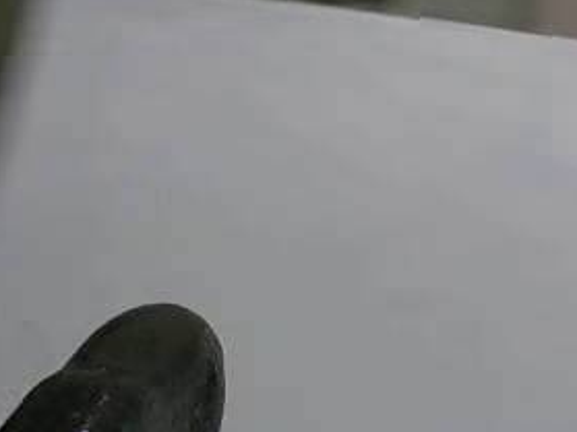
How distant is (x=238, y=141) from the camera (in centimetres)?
40.7

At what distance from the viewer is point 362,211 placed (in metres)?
0.353

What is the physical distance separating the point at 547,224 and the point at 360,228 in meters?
0.093

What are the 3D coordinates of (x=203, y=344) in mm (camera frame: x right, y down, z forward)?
(-9, 15, 97)

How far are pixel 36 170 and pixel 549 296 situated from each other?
20.2cm

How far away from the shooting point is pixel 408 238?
33.3cm

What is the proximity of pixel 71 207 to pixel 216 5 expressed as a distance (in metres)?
0.421

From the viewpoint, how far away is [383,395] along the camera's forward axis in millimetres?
232

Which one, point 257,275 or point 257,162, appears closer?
point 257,275

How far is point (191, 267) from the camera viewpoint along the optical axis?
11.30 inches

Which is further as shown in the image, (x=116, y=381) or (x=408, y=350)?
(x=408, y=350)

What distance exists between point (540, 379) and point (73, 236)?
0.162m

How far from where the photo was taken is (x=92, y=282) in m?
0.270

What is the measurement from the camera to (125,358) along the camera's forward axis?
87 mm

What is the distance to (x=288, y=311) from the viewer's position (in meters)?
0.269

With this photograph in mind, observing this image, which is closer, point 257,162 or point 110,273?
point 110,273

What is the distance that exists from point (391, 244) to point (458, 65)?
358 mm

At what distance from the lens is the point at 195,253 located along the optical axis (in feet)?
0.974

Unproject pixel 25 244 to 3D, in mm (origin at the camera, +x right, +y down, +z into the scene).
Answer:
(-83, 10, 286)

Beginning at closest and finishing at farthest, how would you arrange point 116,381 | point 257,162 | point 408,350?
point 116,381 < point 408,350 < point 257,162

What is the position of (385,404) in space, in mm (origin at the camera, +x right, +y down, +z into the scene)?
(27, 52, 229)

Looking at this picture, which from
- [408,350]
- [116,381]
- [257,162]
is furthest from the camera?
[257,162]
